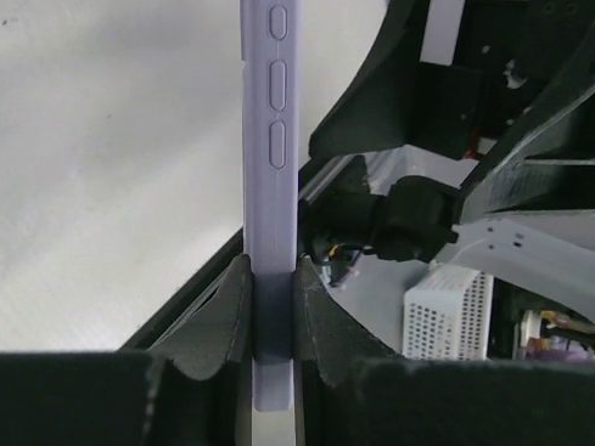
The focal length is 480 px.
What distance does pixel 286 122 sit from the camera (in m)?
0.115

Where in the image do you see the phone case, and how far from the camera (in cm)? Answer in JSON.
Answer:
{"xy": [269, 156], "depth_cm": 11.8}

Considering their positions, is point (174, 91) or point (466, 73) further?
point (174, 91)

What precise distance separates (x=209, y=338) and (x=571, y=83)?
17.9cm

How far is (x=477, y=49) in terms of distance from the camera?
265mm

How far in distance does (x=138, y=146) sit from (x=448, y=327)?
61.7 centimetres

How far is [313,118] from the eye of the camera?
1.765ft

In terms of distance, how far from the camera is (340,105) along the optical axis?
24.7cm

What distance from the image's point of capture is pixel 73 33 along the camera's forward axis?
11.25 inches

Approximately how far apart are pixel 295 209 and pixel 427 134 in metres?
0.187

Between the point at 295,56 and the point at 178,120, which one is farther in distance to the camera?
the point at 178,120

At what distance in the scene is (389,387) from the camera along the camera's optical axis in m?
0.033

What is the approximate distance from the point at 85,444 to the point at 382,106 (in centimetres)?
25.6

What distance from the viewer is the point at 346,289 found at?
65.3 centimetres

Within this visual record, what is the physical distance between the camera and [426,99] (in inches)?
11.12

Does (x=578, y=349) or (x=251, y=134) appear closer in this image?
(x=251, y=134)

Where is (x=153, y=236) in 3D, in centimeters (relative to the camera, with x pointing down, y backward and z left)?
(1.0, -36.1, 11.0)

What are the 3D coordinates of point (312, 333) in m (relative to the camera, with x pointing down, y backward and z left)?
(0.020, -0.088, -0.003)
